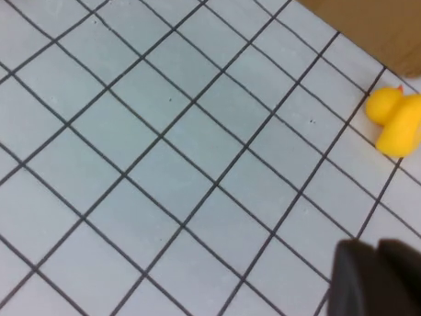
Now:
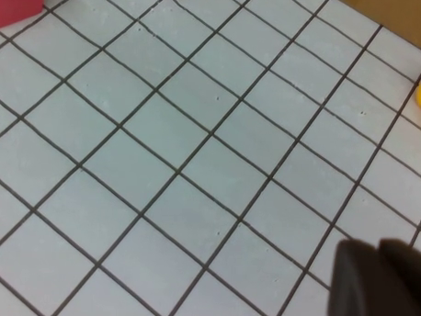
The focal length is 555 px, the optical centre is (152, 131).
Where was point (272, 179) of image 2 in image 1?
[218, 186]
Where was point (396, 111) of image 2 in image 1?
[345, 121]
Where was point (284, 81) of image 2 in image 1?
[238, 85]
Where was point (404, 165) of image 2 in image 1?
[348, 176]
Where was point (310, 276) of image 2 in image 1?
[247, 284]
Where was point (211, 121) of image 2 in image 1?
[162, 123]
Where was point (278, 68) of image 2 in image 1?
[233, 71]
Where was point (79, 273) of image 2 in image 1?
[14, 278]
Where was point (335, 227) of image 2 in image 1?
[275, 236]
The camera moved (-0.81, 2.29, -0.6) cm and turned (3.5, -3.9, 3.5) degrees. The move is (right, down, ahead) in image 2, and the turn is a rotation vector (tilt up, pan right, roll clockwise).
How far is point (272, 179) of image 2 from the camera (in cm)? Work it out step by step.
Same point in image 1: (218, 186)
Lens distortion: small
Corrected for the turn = (218, 186) rotated by (-3.5, 3.9, -3.5) degrees = (262, 216)
Parallax in y = 216 - 179 = 37 px
Pixels from centre = 216 - 131 = 85 px
Depth = (focal length * move down - pixels from centre * move ahead) / parallax = (555 * 2.29 - 85 * (-0.6)) / 37 = (1270.95 - (-51)) / 37 = 1321.95 / 37 = 35.7 cm
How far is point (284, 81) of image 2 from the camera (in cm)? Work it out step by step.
Same point in image 1: (238, 85)
Lens distortion: small
Corrected for the turn = (238, 85) rotated by (-3.5, 3.9, -3.5) degrees = (275, 112)
Parallax in y = 112 - 81 = 31 px
Pixels from centre = 112 - 131 = -19 px
Depth = (focal length * move down - pixels from centre * move ahead) / parallax = (555 * 2.29 - (-19) * (-0.6)) / 31 = (1270.95 - 11.4) / 31 = 1259.55 / 31 = 40.6 cm
